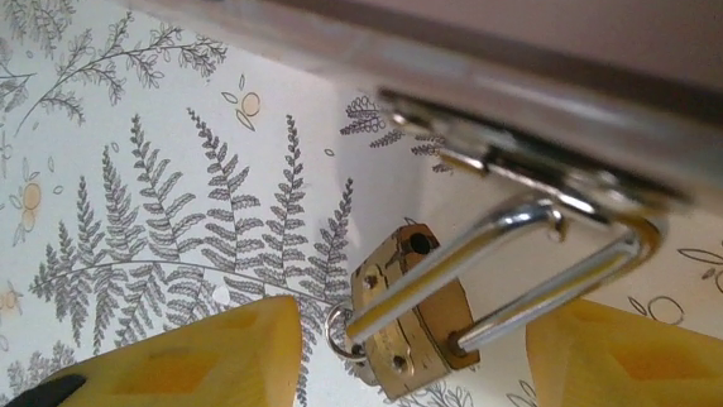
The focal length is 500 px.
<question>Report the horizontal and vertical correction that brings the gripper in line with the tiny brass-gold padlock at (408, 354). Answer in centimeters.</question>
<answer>Left 0.1 cm, down 1.5 cm</answer>
